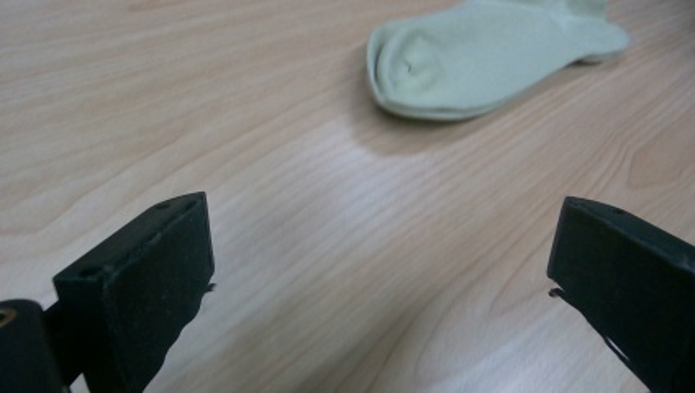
the sock at x=492, y=56 depth (centimetres): 20
pixel x=304, y=184 depth from viewpoint (centimetres): 15
excess range of pixel x=353, y=115 relative to pixel x=417, y=246 (centimetres): 3
viewer distance to pixel x=210, y=36 (centimetres): 19
pixel x=104, y=31 z-depth (centimetres): 18
